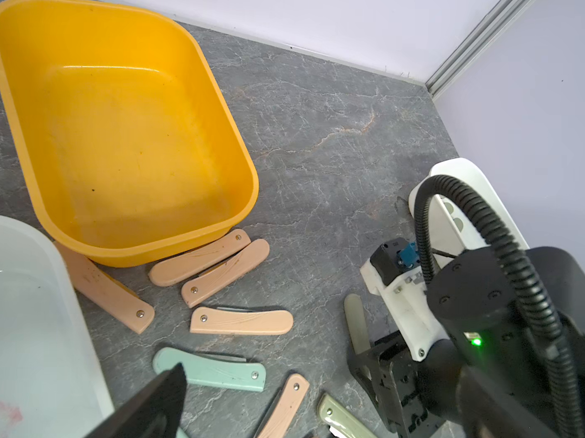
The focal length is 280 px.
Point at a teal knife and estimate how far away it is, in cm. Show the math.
Location: (222, 371)
Edges: (152, 361), (265, 378)
Span in the image = sqrt((265 - 152)^2 + (378 - 361)^2) = 114 px
Actual span: about 9.7 cm
Distance = focal length * actual span / span in the image = 280 * 9.7 / 114 = 23.8 cm
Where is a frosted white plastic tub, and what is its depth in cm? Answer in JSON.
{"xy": [8, 395], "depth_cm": 19.3}
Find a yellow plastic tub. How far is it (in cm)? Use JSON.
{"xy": [139, 170], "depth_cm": 29.2}
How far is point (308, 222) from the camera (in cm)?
36.5
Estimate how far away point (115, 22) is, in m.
0.289
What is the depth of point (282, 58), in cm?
47.2
